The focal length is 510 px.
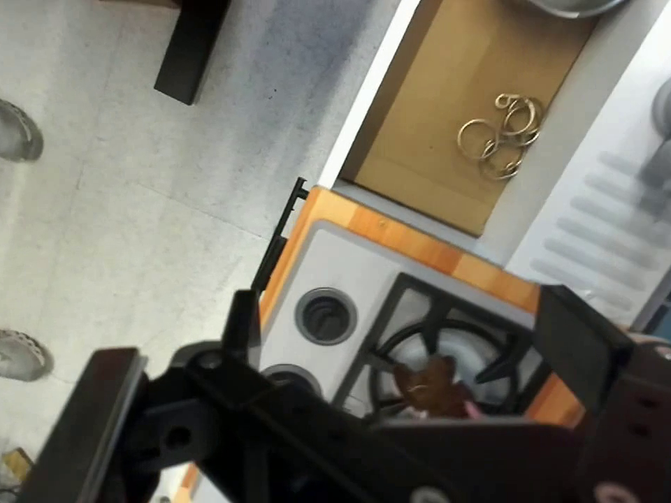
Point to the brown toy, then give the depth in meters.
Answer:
[429,384], 0.370 meters

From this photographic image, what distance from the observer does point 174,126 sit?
95.2cm

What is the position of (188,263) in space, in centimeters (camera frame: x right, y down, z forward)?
(-29.8, 2.5, 102.4)

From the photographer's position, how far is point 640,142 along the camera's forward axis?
1.226 feet

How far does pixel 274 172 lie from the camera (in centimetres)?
96.9

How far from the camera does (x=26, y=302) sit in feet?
3.477

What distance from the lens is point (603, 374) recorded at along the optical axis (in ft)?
0.395

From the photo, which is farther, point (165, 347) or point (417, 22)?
point (165, 347)

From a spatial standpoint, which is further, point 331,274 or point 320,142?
point 320,142

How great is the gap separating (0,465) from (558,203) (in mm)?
1347

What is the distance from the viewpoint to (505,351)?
0.396m

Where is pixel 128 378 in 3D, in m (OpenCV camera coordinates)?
(-0.042, 0.026, 0.103)

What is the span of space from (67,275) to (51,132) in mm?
289

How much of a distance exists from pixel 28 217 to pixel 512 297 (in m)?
0.973

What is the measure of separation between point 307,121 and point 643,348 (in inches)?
34.47

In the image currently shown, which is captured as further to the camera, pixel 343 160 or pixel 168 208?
pixel 168 208

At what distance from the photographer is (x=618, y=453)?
3.10 inches

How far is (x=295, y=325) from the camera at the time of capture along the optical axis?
16.26 inches
